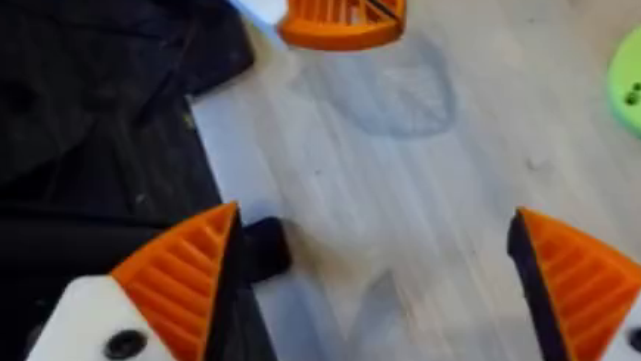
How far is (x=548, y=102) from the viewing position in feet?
1.278

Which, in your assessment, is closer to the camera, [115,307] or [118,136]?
[115,307]

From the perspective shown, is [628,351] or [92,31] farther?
[92,31]

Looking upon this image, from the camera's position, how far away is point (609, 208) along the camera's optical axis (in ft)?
1.200

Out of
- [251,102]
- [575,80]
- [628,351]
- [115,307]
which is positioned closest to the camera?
[628,351]

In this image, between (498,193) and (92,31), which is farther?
(92,31)

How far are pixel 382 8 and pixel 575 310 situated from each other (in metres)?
0.186

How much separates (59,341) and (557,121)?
35.4cm

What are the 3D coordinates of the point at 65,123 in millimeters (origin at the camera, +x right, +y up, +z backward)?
(-677, 152, -1530)

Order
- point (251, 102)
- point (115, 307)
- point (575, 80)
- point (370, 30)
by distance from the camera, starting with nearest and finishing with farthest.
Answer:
point (115, 307)
point (370, 30)
point (575, 80)
point (251, 102)

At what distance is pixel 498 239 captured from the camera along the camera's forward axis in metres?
0.389

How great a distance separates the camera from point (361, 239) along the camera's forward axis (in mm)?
424

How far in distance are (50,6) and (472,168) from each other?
5.030 ft

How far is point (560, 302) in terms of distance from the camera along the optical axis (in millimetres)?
115

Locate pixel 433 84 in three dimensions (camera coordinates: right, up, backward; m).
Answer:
(0.090, 0.076, -0.421)

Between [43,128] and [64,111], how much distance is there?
8.1cm

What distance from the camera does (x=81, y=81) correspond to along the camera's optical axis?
1.523m

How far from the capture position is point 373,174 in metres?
0.428

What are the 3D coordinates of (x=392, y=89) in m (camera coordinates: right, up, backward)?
(0.058, 0.073, -0.432)

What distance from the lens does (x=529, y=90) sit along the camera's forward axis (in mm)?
396

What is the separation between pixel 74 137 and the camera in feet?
4.952

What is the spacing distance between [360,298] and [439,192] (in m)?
0.104

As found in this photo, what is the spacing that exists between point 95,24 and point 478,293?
1.428m
